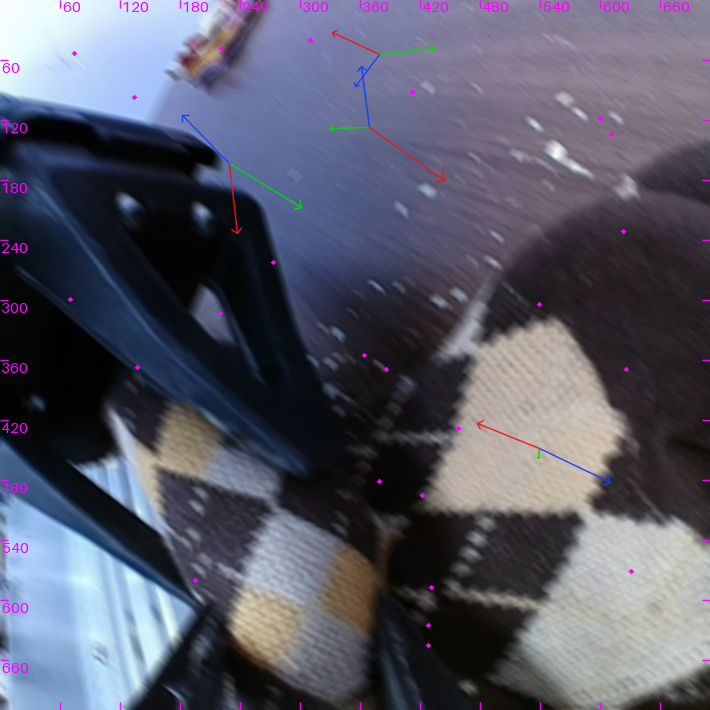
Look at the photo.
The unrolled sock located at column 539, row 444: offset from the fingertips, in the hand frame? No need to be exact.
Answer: About 41 millimetres to the right, 41 millimetres up and 3 millimetres forward.
